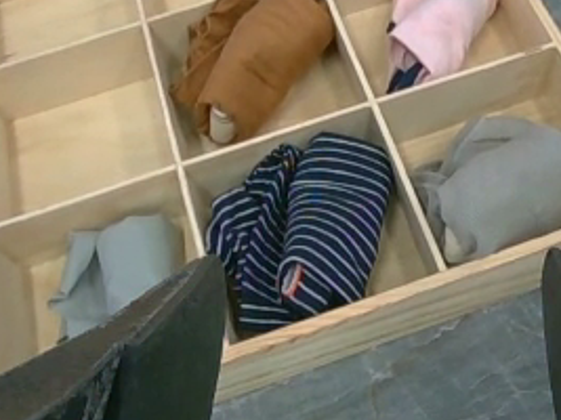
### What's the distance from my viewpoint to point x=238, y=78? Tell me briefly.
Estimated at 461 millimetres.

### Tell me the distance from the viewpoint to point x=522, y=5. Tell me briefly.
468 millimetres or so.

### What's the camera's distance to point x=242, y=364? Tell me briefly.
It's about 400 millimetres away.

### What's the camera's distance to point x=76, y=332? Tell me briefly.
Approximately 437 millimetres.

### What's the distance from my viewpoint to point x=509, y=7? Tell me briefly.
It's roughly 487 millimetres from the lens.

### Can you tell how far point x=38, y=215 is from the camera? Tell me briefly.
Estimated at 458 millimetres.

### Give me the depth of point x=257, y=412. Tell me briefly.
424 millimetres, roughly.

